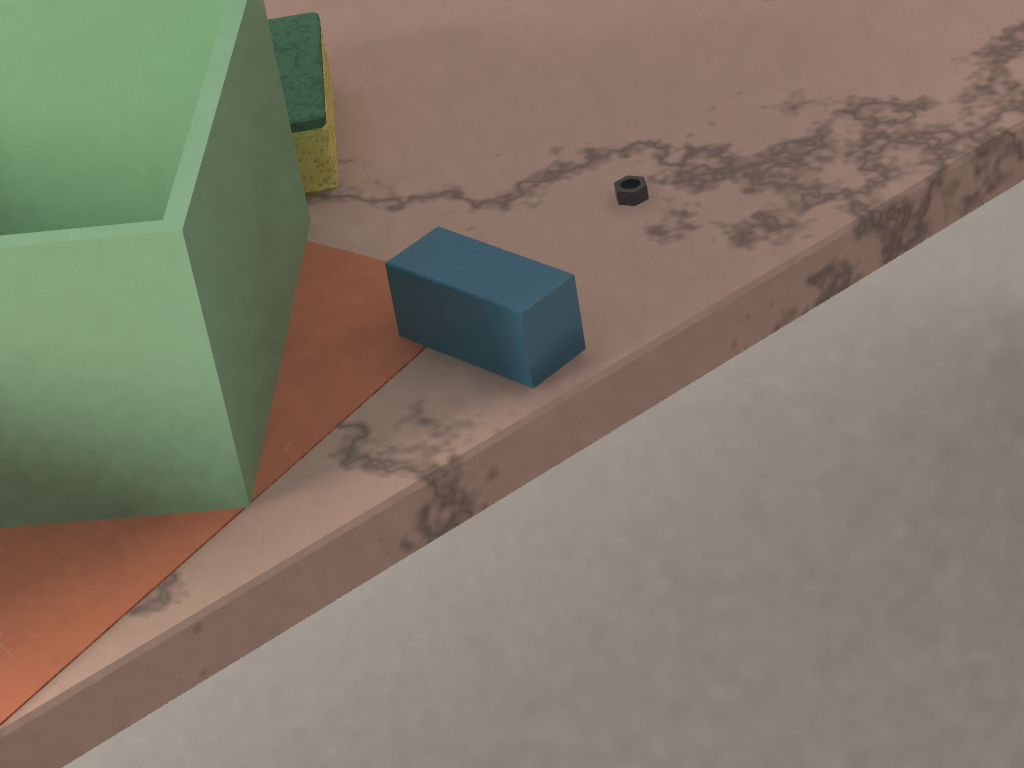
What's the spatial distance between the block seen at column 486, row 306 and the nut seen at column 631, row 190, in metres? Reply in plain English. Straight-line distance, the block seen at column 486, row 306 to the nut seen at column 631, row 190: 0.132 m.
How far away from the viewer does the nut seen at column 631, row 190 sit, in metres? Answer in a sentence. The nut seen at column 631, row 190 sits 1.174 m from the camera.
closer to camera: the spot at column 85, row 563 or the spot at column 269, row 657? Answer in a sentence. Checking the spot at column 85, row 563 against the spot at column 269, row 657, the one with less depth is the spot at column 85, row 563.
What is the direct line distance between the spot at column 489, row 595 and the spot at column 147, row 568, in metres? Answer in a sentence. The direct distance between the spot at column 489, row 595 and the spot at column 147, row 568 works out to 1.074 m.
